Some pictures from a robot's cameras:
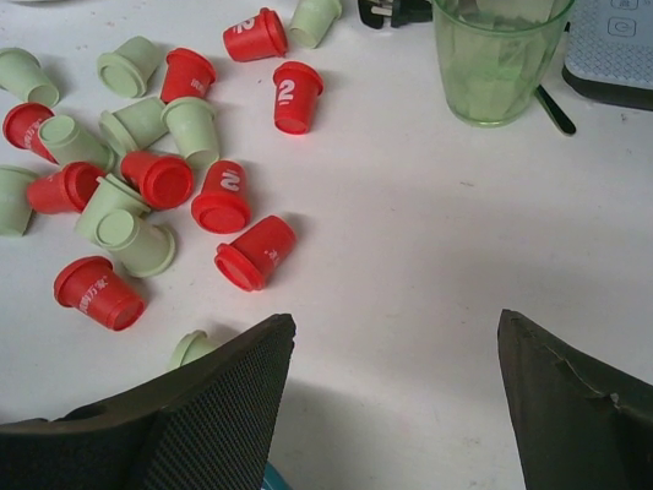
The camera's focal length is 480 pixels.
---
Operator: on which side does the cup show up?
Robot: left
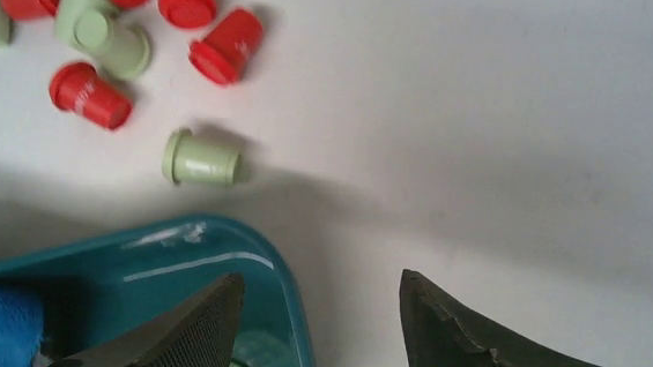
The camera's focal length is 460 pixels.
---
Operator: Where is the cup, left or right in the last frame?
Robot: left
